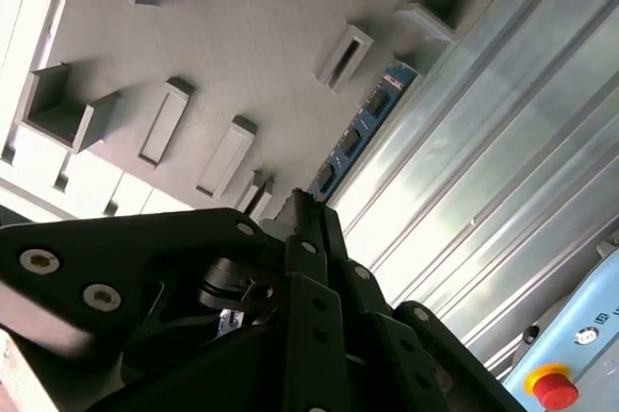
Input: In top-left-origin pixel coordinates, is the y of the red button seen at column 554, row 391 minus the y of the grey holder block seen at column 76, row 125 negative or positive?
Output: Positive
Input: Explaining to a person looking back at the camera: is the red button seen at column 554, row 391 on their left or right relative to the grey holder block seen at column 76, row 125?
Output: Left
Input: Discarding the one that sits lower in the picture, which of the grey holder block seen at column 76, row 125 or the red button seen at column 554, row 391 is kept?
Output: The grey holder block
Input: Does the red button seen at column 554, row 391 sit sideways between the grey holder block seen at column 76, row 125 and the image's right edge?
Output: Yes
